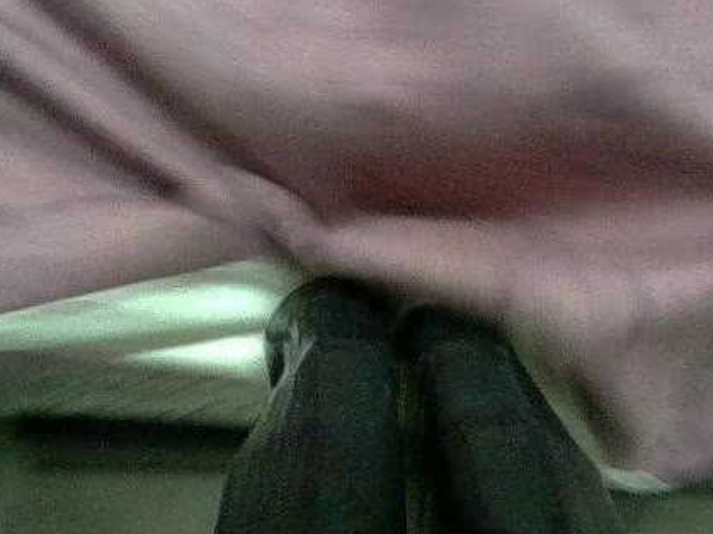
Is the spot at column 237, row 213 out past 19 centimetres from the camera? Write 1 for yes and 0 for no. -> 0
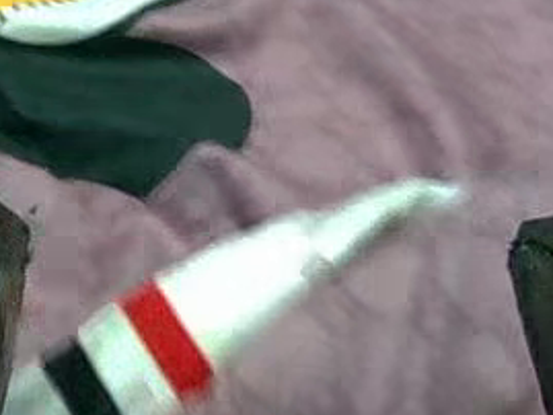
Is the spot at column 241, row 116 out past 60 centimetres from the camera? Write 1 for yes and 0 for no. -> 0
